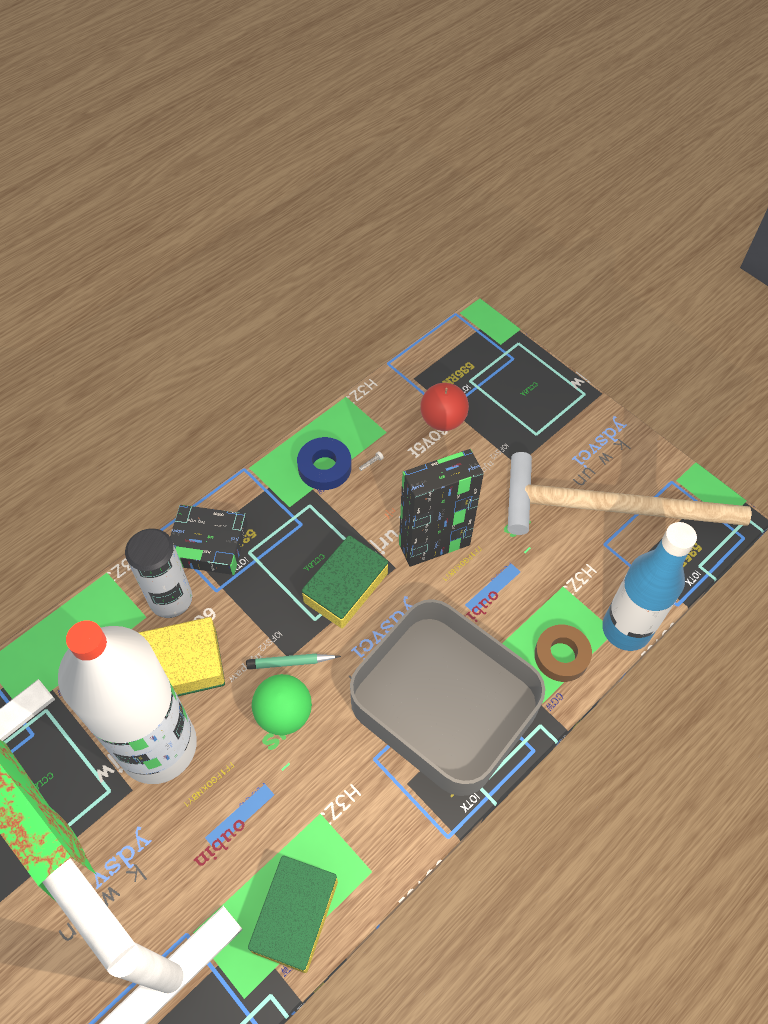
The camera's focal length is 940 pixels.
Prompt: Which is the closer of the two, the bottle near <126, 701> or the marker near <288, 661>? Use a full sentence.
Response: Between the bottle near <126, 701> and the marker near <288, 661>, the one that comes first in depth is the bottle.

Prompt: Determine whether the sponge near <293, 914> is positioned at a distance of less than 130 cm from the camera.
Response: yes

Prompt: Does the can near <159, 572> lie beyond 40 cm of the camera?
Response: yes

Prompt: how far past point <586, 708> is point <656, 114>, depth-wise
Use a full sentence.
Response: Compared with point <586, 708>, point <656, 114> is farther from the lens by 177.8 cm.

